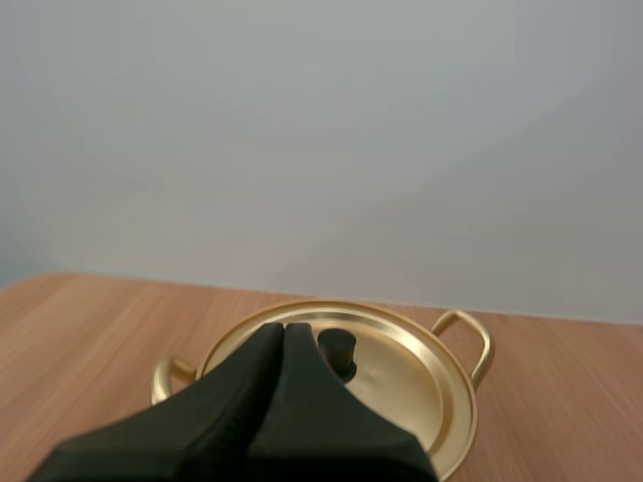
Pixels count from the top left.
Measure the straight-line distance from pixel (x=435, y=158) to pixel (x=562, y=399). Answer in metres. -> Approximately 0.242m.
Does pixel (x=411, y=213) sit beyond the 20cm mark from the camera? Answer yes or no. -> Yes.
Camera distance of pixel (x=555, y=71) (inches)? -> Approximately 13.7in.
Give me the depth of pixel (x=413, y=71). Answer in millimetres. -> Approximately 351mm.
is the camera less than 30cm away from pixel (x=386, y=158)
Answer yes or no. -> No.
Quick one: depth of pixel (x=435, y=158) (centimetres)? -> Approximately 38.2cm.
